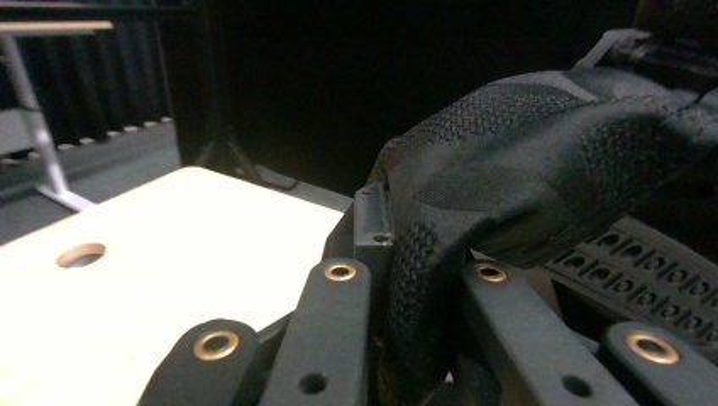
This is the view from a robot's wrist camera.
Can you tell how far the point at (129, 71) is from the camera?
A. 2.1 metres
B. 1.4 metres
A
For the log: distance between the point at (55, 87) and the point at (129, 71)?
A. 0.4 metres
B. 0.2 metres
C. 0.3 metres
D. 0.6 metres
A
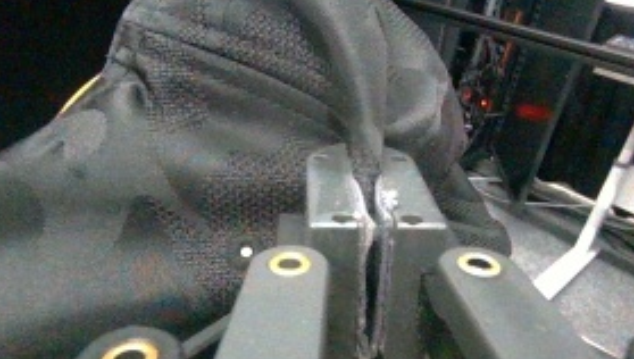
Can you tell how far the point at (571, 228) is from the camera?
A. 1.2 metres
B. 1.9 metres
B
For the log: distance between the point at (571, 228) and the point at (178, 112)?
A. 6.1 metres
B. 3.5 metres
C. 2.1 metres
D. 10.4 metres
C
